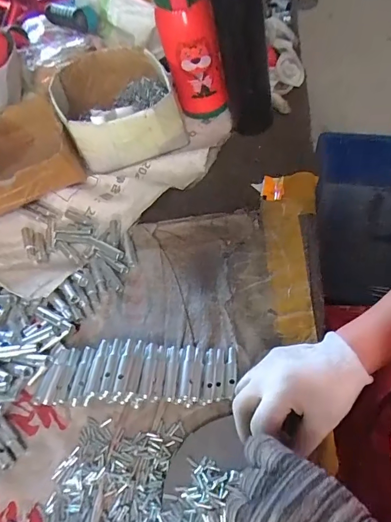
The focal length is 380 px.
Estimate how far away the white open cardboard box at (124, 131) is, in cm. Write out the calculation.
Opposite edges: (96, 50), (138, 164)
Real span ≈ 17.7 cm
Apparent span = √((138 - 96)² + (164 - 50)²) = 121 px
Distance from the camera = focal length × real span / apparent span = 380 × 17.7 / 121 = 55.6 cm
